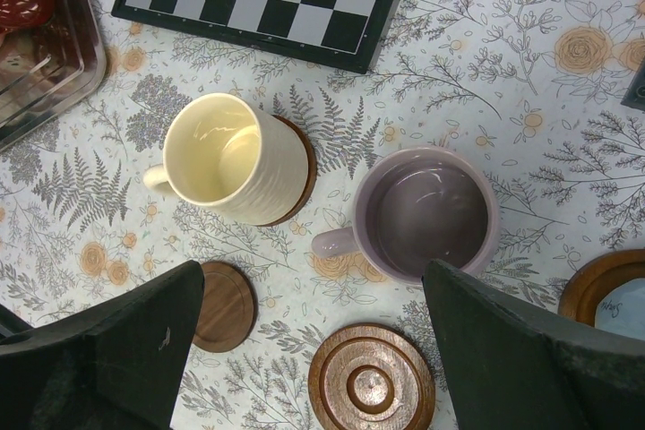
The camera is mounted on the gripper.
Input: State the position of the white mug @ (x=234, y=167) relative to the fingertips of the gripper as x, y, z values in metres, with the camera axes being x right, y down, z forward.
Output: (-0.078, -0.068, 0.228)
